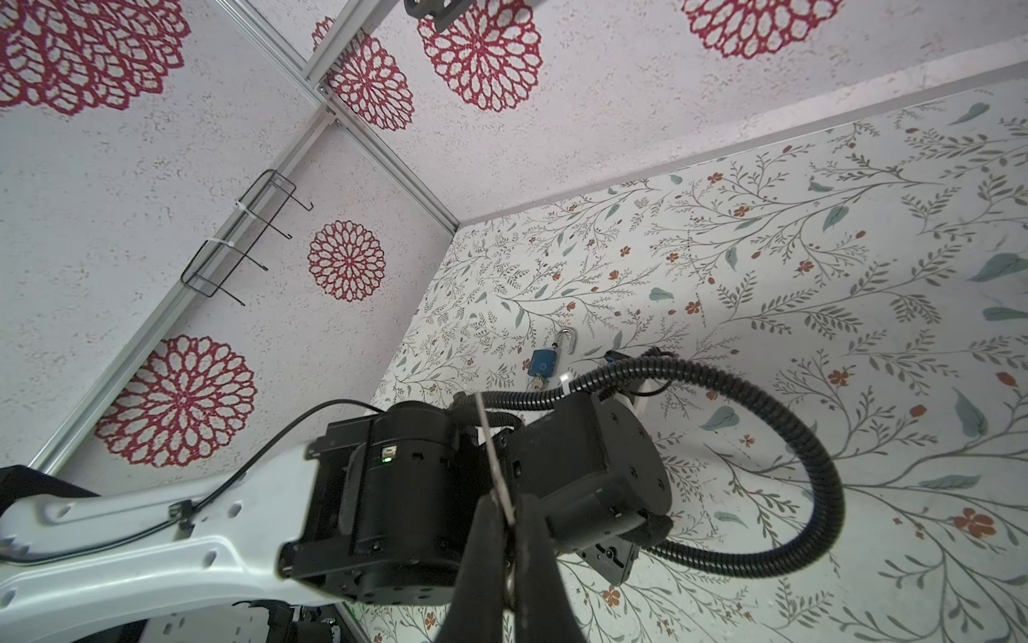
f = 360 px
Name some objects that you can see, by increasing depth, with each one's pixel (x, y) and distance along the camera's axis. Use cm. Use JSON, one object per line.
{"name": "blue padlock", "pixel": [543, 363], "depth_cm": 49.9}
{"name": "black wire hook rack", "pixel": [217, 258], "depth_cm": 62.7}

